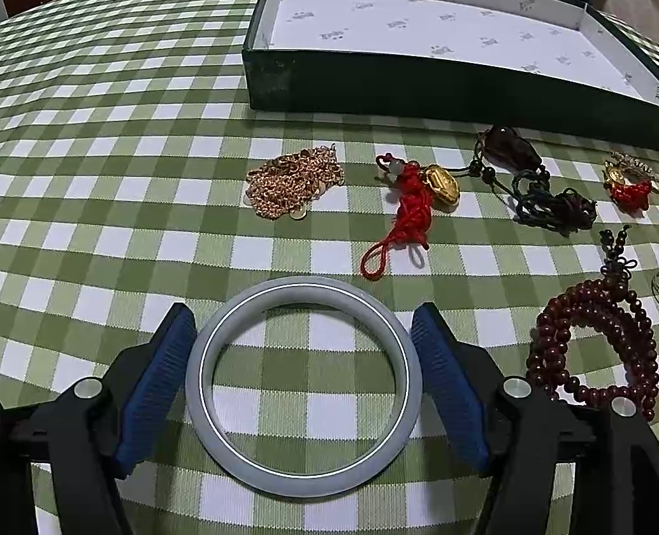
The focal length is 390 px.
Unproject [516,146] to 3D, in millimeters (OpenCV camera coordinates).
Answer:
(92, -56, 168)

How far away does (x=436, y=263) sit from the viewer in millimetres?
144

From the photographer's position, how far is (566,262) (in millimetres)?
147

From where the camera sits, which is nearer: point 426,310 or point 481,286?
point 426,310

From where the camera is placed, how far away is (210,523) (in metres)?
0.091

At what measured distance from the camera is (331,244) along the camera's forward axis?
0.479ft

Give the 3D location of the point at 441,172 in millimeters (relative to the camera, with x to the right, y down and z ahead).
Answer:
(49, -40, 161)

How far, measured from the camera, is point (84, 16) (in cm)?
27.2

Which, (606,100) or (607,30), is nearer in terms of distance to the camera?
(606,100)

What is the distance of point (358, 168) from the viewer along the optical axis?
0.169 metres

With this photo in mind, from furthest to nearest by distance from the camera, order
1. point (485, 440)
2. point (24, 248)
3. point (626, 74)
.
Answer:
point (626, 74) → point (24, 248) → point (485, 440)

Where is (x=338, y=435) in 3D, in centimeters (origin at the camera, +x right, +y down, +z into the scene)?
(0.3, 5.0, 11.0)

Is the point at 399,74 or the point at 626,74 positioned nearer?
the point at 399,74

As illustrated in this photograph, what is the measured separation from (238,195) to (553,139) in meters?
0.178

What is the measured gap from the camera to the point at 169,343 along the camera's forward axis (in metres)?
0.095

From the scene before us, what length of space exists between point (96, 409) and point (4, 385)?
0.078 meters

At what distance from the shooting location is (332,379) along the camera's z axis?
119 mm

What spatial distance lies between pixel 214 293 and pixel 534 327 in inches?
4.57

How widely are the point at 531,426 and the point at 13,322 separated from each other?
16.8 centimetres

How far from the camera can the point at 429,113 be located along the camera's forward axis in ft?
0.618

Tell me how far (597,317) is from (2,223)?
0.867 feet

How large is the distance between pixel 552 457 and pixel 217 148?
172 mm

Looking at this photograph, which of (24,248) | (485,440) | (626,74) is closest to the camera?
(485,440)
